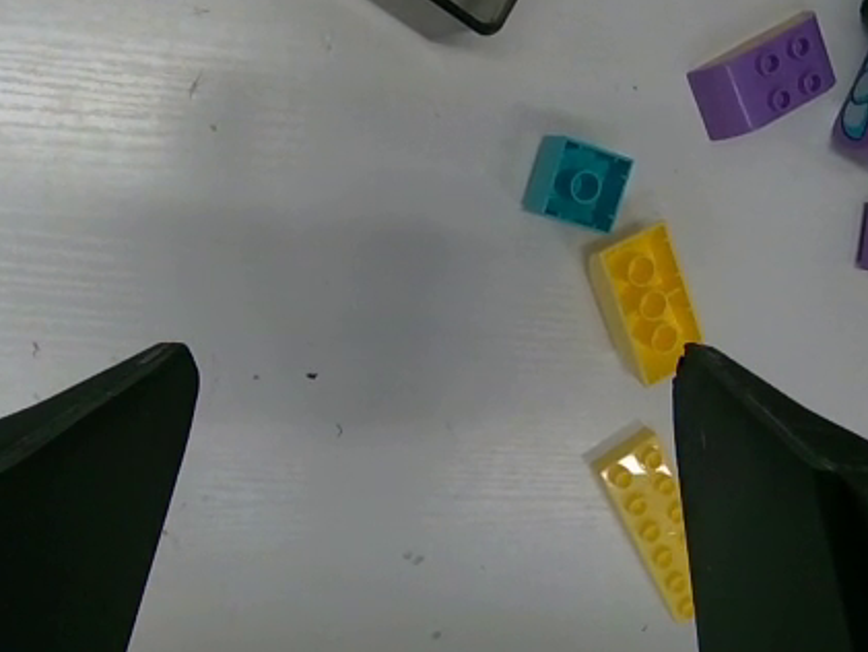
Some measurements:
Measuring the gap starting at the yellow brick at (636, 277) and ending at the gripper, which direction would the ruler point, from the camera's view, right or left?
Left
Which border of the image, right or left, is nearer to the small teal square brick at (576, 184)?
Right
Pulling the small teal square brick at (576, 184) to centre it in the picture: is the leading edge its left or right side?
Left
